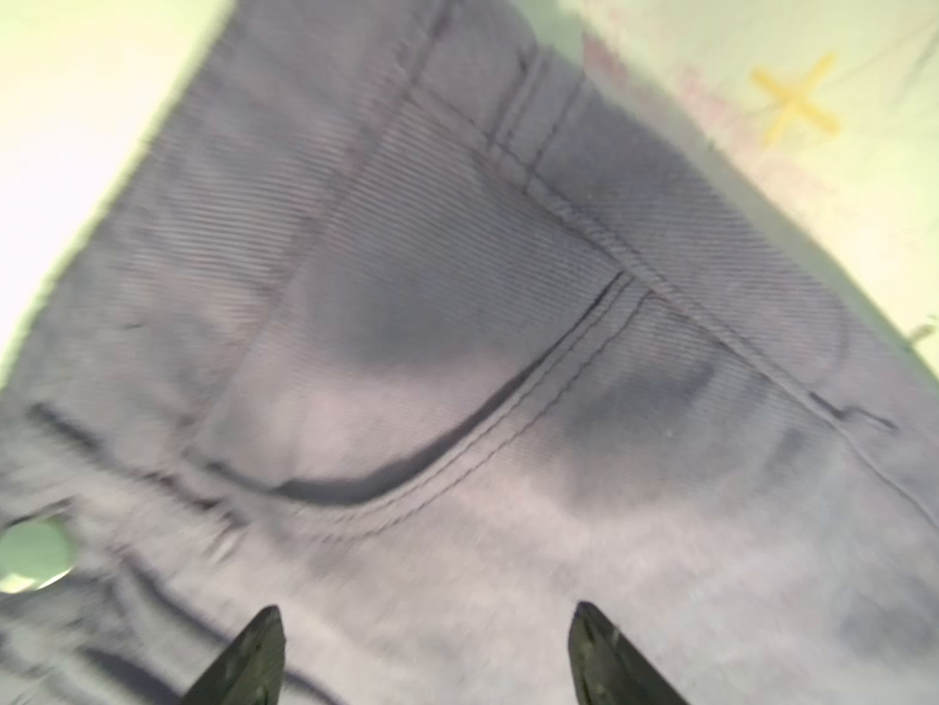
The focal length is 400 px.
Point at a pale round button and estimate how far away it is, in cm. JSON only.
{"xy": [31, 556], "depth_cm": 13.0}
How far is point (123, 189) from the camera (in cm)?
10.1
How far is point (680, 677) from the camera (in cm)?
13.9
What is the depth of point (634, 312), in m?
0.104
